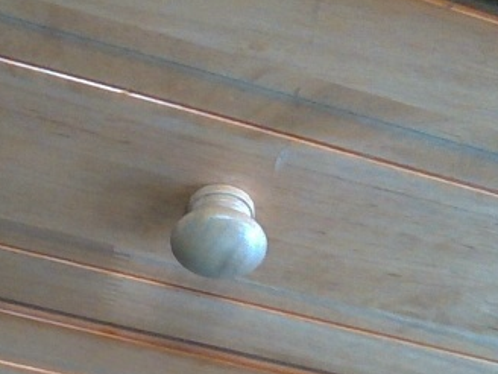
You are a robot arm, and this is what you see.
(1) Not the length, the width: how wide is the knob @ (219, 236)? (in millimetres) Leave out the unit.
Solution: 24
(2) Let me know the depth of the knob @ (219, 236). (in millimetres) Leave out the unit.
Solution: 155
